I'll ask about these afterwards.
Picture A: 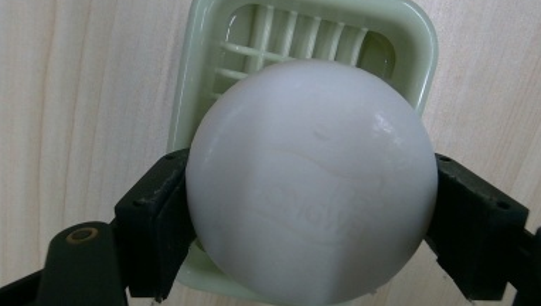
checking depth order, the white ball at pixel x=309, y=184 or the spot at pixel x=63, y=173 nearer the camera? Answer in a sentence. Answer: I'd say the white ball at pixel x=309, y=184.
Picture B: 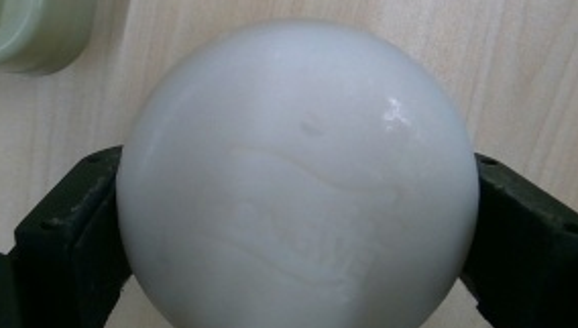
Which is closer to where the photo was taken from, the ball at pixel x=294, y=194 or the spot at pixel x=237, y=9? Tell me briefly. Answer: The ball at pixel x=294, y=194.
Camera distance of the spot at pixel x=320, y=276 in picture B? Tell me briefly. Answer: 7.4 cm or so.
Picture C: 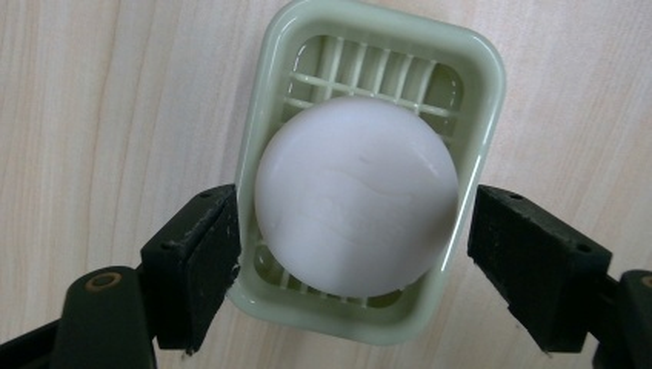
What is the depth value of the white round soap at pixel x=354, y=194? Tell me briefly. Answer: 10.0 cm, roughly.
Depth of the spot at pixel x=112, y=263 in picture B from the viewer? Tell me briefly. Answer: Looks like 8.0 cm.
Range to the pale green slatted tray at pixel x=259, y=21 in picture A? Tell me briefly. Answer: About 11.9 cm from the camera.
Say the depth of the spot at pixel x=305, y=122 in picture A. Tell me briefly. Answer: 6.8 cm or so.
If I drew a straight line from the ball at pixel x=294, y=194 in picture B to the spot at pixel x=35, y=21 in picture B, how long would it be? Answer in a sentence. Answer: That's roughly 8.2 cm.
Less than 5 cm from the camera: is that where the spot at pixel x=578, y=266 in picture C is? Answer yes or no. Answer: no
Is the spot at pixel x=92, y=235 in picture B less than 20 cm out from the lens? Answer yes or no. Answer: yes
